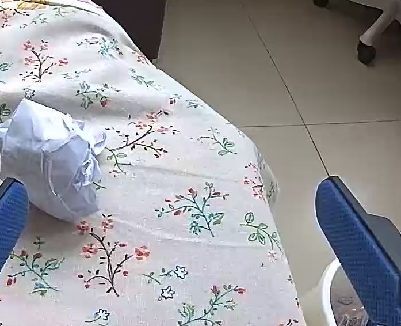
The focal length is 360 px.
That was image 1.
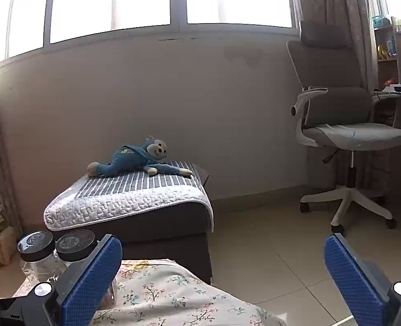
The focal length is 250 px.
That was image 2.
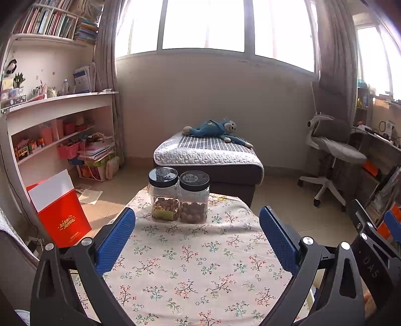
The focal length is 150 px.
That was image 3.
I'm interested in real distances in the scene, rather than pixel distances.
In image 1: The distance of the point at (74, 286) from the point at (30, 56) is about 23cm.
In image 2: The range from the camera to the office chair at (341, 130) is 101cm.
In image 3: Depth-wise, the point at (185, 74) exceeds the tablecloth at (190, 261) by 75cm.
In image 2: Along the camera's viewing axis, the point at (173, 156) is 136cm out.
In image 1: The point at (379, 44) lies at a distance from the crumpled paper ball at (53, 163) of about 117cm.
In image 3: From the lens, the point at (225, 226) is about 48cm away.
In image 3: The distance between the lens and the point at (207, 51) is 103cm.
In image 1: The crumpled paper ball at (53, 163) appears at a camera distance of 20cm.
